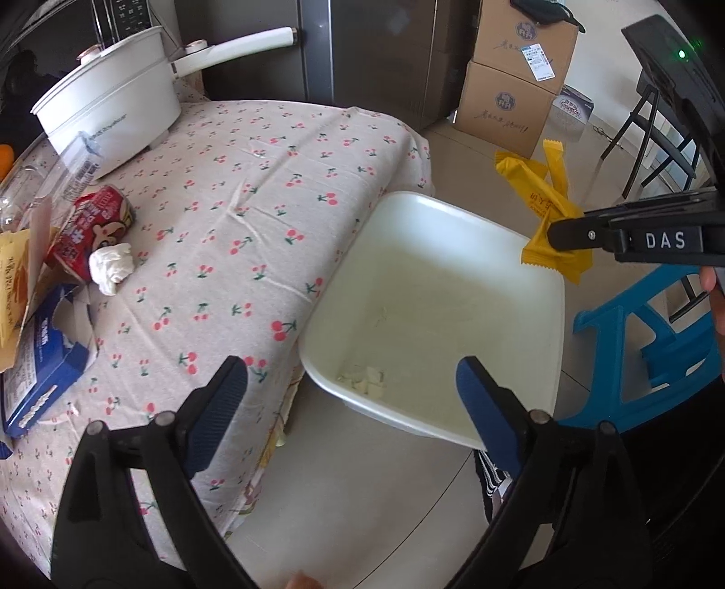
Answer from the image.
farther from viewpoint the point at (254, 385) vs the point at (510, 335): point at (510, 335)
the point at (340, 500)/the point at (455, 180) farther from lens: point at (455, 180)
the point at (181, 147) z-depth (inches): 10.9
